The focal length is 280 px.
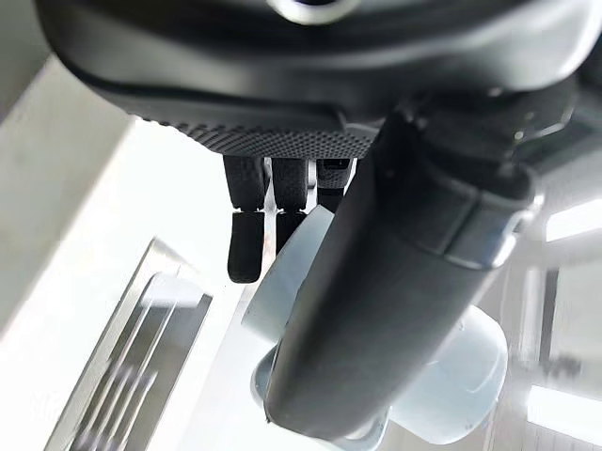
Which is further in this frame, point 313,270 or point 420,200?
point 313,270

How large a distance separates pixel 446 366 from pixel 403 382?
0.085 metres

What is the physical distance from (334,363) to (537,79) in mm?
61

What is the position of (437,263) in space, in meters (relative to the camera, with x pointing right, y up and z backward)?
(0.020, -0.004, -0.046)

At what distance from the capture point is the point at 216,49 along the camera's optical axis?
0.131ft

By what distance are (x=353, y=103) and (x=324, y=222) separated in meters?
0.085

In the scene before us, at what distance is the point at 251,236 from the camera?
142mm

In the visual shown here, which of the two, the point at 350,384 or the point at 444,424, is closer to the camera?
the point at 350,384

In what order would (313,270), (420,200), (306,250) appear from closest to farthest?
(420,200) < (313,270) < (306,250)

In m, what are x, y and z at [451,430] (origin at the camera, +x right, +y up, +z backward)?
(0.067, -0.094, -0.137)

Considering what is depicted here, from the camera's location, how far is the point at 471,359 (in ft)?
0.445

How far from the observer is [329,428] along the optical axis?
74 mm

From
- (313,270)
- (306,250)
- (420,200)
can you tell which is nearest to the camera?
(420,200)

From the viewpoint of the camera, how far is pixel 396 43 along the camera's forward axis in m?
0.037

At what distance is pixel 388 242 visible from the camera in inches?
1.81

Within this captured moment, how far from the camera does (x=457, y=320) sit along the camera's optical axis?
5.5 centimetres

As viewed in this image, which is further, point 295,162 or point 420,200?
point 295,162

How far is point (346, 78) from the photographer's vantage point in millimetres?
43

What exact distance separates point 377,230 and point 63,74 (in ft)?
0.661

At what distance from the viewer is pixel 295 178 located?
0.135 metres

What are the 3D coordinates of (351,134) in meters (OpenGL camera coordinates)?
(0.009, 0.027, -0.072)

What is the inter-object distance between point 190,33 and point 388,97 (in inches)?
1.19

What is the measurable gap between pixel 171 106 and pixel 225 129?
0.018 metres
